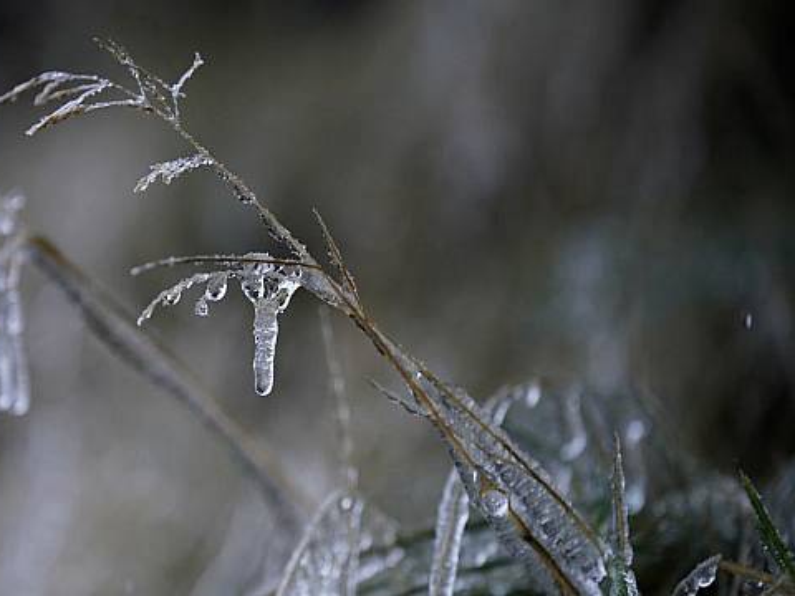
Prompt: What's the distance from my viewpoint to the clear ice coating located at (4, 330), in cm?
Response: 32.9

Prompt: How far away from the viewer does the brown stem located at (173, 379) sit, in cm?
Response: 32.8

